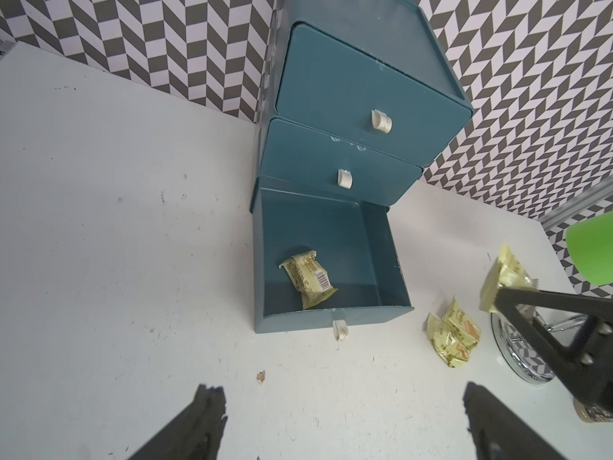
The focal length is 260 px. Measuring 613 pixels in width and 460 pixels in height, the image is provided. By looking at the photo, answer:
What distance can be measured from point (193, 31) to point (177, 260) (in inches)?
11.71

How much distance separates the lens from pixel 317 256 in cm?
38.1

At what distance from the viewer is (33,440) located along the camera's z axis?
209 millimetres

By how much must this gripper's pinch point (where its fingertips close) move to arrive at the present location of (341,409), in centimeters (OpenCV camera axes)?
(3.3, 14.1, 19.6)

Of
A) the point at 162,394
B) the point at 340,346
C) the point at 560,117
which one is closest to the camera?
the point at 162,394

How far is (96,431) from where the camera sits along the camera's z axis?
221mm

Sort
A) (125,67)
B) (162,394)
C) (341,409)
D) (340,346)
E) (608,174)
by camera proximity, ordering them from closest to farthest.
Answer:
(162,394)
(341,409)
(340,346)
(125,67)
(608,174)

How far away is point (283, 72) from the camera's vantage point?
0.22 meters

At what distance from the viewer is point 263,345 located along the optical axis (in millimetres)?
296

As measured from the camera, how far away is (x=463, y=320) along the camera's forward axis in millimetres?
397

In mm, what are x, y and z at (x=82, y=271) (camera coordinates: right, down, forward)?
(-223, 40, 278)

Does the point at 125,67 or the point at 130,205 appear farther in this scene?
the point at 125,67

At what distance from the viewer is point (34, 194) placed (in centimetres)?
30.1

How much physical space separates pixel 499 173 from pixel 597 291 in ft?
1.32

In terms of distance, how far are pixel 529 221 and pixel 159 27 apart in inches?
36.63

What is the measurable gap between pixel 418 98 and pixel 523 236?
2.100 ft

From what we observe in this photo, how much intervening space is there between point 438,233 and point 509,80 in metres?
0.28

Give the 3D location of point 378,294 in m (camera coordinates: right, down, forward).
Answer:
(0.112, 0.093, 0.381)

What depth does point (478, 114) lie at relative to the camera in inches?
18.70

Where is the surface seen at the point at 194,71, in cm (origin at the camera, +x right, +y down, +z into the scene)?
(-17.0, -22.7, 42.5)

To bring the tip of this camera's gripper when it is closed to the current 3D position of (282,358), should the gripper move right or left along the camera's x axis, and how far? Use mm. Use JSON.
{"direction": "left", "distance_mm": 35}

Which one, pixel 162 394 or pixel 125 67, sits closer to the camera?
pixel 162 394

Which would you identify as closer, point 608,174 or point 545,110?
point 545,110

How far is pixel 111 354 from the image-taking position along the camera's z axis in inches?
9.86

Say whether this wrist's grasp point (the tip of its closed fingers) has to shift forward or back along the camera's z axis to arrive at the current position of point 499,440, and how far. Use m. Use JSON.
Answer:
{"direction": "back", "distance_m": 0.030}

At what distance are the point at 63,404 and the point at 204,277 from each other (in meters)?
0.15

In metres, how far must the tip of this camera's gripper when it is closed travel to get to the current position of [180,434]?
0.05
